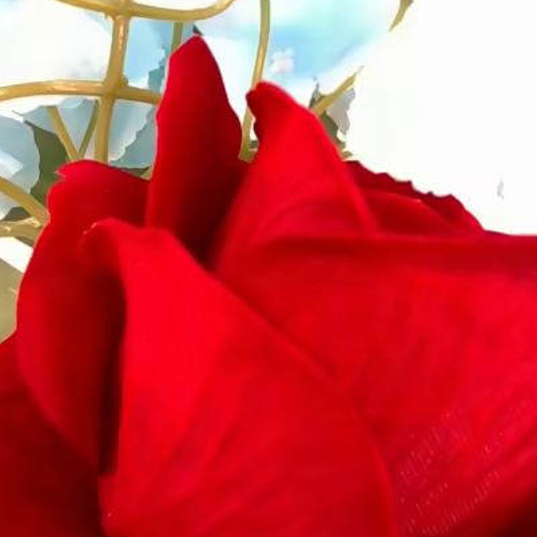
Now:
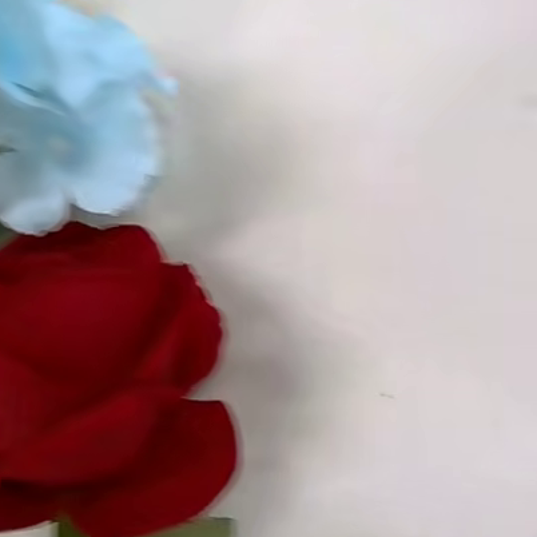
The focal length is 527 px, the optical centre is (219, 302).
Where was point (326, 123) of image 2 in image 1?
out of view
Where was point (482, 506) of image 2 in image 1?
out of view
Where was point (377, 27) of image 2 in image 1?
out of view
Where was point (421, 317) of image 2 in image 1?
out of view
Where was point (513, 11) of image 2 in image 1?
out of view
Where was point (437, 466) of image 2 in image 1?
out of view
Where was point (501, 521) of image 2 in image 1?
out of view
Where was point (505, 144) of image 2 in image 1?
out of view
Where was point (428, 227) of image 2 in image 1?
out of view
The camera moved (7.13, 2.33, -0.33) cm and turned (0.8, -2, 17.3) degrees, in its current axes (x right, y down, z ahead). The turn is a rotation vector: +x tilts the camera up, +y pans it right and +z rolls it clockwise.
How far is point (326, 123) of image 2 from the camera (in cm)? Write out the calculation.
In image 1: out of view, so can't triangulate
Depth by eye ≈ 15.8 cm
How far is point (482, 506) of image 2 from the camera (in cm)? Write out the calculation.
In image 1: out of view, so can't triangulate
Depth by eye ≈ 14.4 cm
